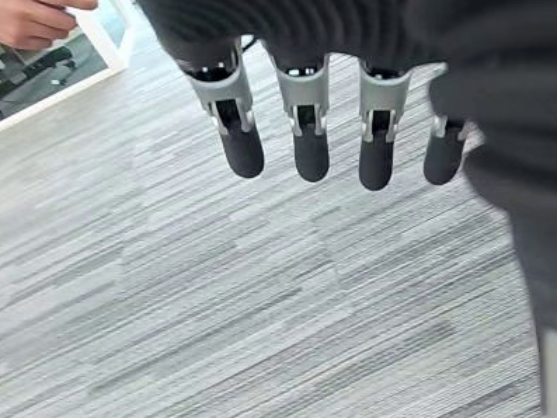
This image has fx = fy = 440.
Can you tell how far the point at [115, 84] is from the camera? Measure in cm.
168.8 centimeters
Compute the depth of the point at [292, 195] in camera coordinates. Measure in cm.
80.5 centimeters
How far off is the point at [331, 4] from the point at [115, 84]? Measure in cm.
175.0 centimeters
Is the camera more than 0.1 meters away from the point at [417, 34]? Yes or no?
no
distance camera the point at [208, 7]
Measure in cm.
8.4 centimeters
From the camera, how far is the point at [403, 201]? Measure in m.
0.677 meters
